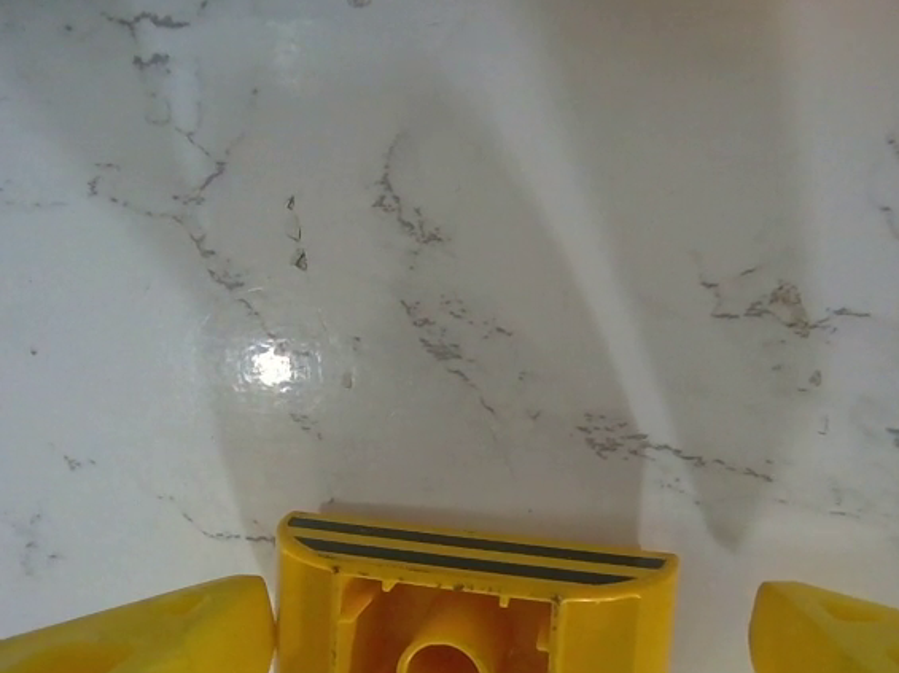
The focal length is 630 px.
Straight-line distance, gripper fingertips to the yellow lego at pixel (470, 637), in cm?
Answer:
1.0 centimetres
